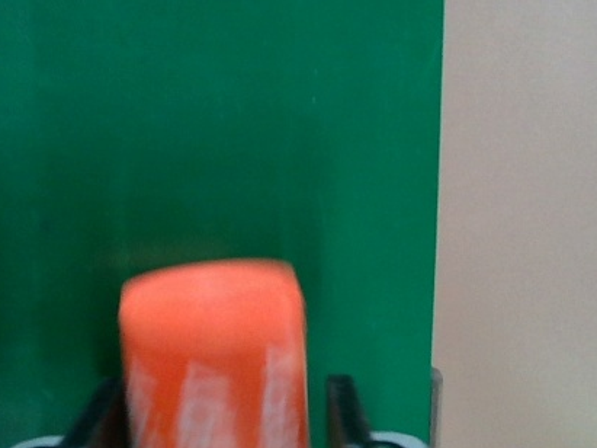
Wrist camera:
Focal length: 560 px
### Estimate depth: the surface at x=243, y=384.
0.118 m

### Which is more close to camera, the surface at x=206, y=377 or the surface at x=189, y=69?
the surface at x=206, y=377

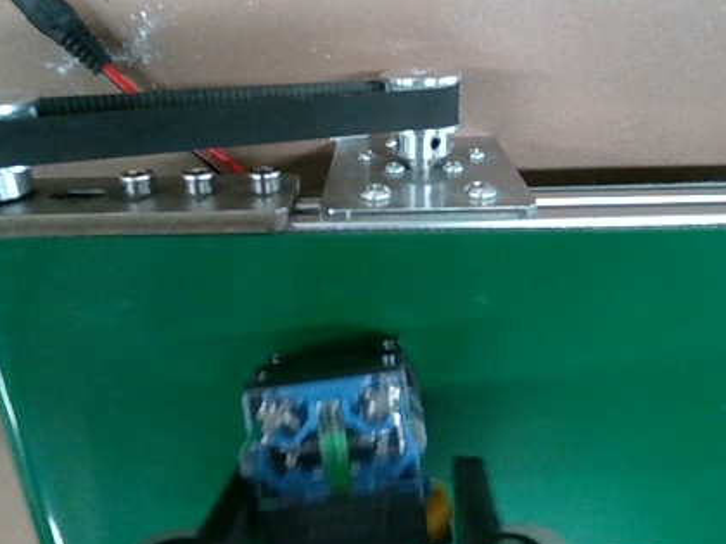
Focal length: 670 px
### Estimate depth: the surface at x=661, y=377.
0.162 m

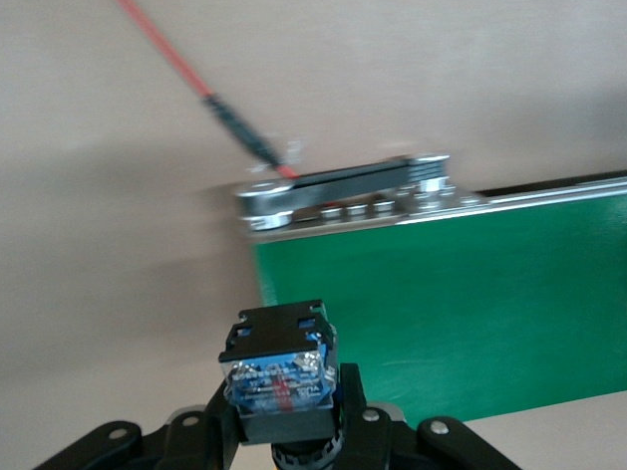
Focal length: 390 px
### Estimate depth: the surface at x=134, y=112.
0.234 m

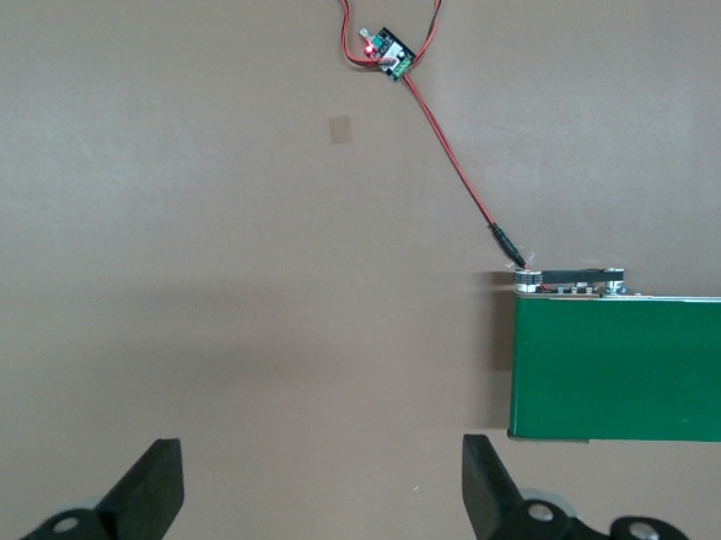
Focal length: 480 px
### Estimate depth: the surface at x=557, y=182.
0.533 m

